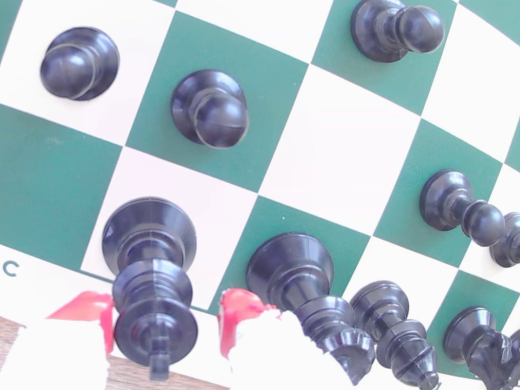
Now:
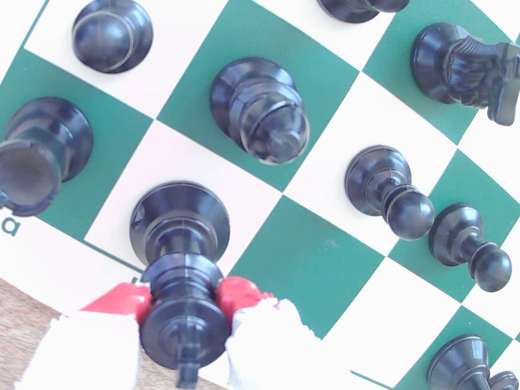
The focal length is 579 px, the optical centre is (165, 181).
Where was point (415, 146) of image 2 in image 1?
[129, 18]
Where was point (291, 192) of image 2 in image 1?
[3, 97]
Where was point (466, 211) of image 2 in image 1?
[216, 76]
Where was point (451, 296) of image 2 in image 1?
[246, 187]
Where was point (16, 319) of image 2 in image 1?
out of view
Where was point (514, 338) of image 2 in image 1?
[380, 238]
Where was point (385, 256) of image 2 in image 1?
[129, 147]
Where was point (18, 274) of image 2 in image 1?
out of view
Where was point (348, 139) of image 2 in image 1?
[48, 29]
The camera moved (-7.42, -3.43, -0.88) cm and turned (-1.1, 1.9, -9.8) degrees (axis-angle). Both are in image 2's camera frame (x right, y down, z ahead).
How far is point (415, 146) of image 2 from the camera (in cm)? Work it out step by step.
Same point in image 1: (129, 18)
Lens distortion: too large to triangulate
Depth by eye ~ 14.4 cm
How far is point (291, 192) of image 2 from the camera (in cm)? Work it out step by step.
Same point in image 1: (3, 97)
Lens distortion: too large to triangulate
Depth by eye ~ 14.8 cm
